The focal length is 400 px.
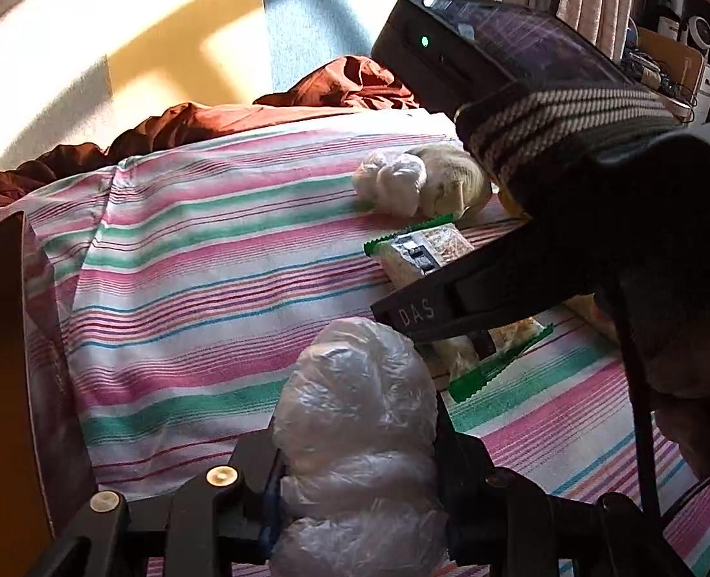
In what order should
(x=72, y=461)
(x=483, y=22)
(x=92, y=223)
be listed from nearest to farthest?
(x=483, y=22)
(x=72, y=461)
(x=92, y=223)

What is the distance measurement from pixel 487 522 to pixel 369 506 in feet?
0.083

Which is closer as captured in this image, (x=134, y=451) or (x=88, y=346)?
(x=134, y=451)

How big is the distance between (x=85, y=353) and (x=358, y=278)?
16.7 cm

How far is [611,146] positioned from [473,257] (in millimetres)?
43

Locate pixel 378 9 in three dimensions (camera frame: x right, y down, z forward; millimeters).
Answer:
(59, -718, 838)

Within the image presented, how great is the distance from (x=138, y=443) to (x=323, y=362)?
122mm

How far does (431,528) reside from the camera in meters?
0.075

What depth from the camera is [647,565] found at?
43 millimetres

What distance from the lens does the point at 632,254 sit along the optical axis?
0.067 metres

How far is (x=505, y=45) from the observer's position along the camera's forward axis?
8.2 centimetres

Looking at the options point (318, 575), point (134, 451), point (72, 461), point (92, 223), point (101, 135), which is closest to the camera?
point (318, 575)

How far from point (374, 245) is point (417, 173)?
7.6 centimetres

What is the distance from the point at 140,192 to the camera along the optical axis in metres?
0.327

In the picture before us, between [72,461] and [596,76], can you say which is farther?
[72,461]

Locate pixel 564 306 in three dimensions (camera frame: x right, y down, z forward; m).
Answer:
(0.128, 0.011, 0.218)

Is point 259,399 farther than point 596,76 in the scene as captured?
Yes

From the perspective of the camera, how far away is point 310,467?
83 millimetres

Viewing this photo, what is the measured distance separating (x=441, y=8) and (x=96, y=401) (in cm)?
21.9

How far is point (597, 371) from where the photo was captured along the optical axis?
0.593ft

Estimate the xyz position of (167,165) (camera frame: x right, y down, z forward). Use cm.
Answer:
(-18.7, -12.3, 35.1)

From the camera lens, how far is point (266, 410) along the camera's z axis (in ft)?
0.549

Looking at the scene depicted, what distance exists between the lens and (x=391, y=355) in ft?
0.322
